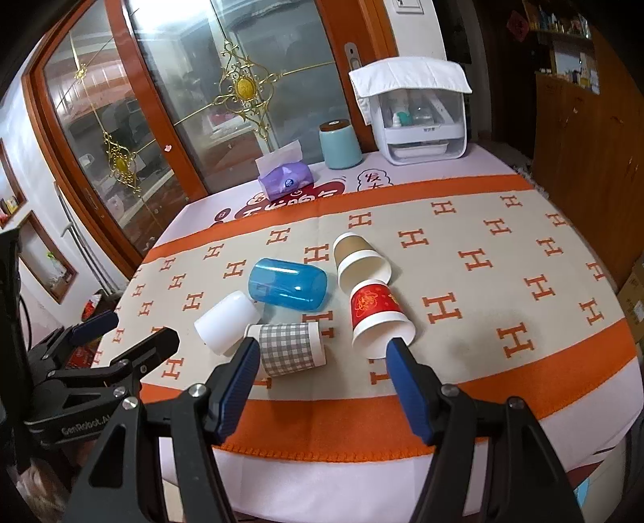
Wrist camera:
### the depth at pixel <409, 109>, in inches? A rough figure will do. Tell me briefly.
The camera is separated from pixel <409, 109> by 19in.

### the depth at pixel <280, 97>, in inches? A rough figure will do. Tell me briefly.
The camera is separated from pixel <280, 97> by 24in.

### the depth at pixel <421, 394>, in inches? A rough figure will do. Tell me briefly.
The camera is separated from pixel <421, 394> by 3in.

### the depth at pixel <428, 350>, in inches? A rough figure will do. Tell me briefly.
The camera is separated from pixel <428, 350> by 11in.

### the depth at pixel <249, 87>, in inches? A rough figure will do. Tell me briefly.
The camera is separated from pixel <249, 87> by 23in.

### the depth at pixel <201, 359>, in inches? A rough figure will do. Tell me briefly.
The camera is separated from pixel <201, 359> by 13in.

